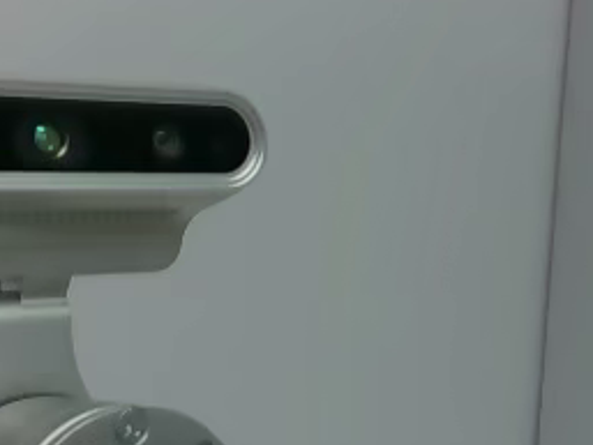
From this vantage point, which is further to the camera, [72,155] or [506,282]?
[506,282]

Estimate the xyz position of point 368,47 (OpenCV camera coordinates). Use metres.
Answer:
(0.041, -0.099, 0.794)

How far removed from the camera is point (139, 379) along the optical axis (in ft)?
2.532

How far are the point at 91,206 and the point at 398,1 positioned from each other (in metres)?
0.550

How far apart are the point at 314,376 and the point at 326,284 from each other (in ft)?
0.177

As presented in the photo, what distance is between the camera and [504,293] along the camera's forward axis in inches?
32.81

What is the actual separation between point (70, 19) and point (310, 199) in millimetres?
165

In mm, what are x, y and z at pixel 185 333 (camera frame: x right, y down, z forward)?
(-62, 62, 778)

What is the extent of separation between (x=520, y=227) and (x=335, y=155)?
4.93 inches

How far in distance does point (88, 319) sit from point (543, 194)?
28.0 centimetres

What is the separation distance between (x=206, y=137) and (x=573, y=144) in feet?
1.847

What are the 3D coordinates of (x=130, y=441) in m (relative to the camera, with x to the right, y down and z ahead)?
(-0.029, 0.039, 0.248)

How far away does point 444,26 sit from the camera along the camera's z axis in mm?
807

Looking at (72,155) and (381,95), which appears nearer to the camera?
(72,155)

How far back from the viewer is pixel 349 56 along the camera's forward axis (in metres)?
0.791

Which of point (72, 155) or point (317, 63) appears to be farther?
point (317, 63)

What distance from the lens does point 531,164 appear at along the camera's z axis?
2.727 feet

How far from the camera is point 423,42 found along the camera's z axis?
31.64 inches

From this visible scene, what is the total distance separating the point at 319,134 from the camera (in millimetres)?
790

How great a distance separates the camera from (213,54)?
2.517 feet

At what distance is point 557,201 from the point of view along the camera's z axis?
2.715 ft
